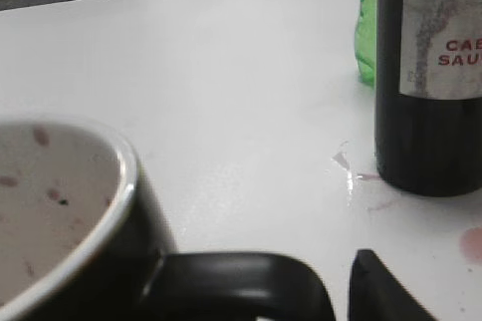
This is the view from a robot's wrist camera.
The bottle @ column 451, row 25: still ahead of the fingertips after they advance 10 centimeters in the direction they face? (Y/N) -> N.
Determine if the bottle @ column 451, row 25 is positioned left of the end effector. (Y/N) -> N.
